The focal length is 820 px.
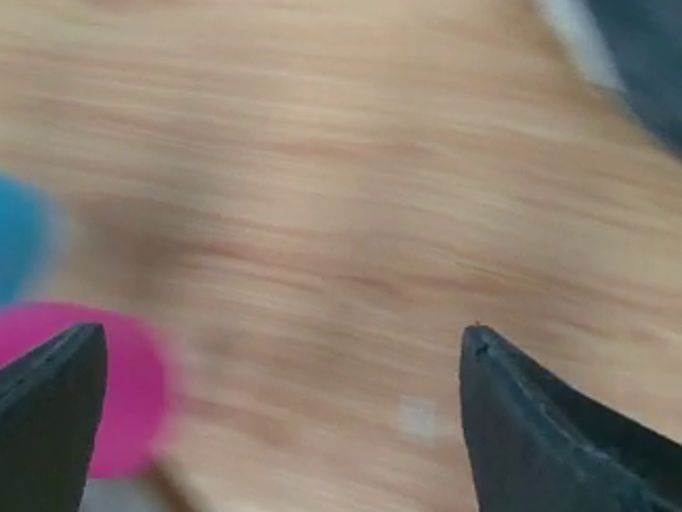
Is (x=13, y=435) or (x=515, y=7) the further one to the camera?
(x=515, y=7)

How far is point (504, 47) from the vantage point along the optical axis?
50.3 cm

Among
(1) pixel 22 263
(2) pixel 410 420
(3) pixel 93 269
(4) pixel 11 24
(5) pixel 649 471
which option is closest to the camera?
(5) pixel 649 471

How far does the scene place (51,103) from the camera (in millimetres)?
602

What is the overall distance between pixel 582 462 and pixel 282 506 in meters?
0.422

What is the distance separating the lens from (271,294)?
51.5 centimetres

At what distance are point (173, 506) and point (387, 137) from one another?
10.32 inches

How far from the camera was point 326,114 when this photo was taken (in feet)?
1.740

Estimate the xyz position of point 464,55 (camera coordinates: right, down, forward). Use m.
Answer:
(0.077, -0.125, 0.509)

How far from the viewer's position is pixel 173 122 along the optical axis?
565 mm

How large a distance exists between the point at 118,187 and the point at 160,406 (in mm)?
238

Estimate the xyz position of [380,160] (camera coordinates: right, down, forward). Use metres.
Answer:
(0.025, -0.060, 0.512)

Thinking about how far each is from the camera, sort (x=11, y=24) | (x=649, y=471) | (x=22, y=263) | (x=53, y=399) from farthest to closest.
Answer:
(x=11, y=24)
(x=22, y=263)
(x=53, y=399)
(x=649, y=471)

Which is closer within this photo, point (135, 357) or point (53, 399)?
point (53, 399)

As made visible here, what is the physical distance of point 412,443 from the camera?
469mm

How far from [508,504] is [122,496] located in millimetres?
426

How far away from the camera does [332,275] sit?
0.505m

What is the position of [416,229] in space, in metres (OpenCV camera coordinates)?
(0.045, -0.016, 0.495)

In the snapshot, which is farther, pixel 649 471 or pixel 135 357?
pixel 135 357

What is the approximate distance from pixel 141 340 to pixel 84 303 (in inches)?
7.55

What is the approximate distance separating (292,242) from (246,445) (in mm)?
129

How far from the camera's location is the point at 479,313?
474 millimetres

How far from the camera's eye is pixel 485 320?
47.2 cm
